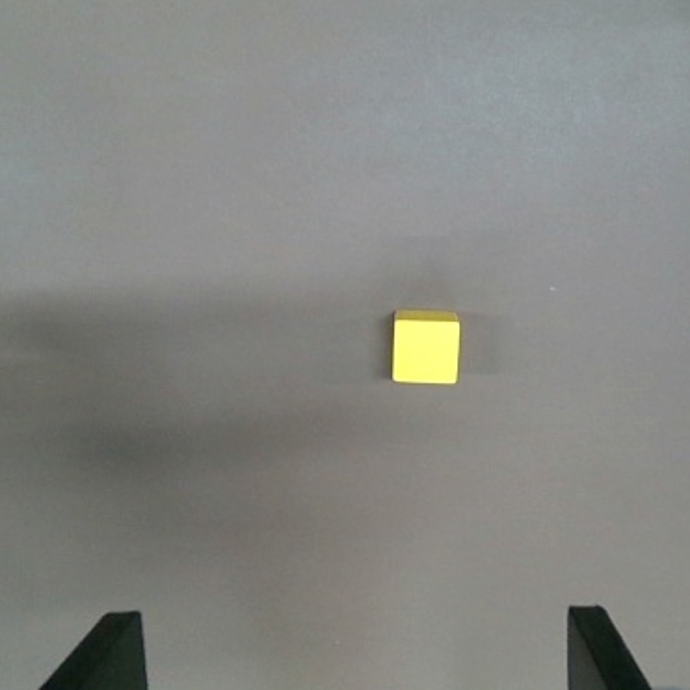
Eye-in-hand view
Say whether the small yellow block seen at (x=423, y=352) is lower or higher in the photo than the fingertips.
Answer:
Higher
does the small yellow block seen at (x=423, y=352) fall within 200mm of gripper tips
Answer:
No
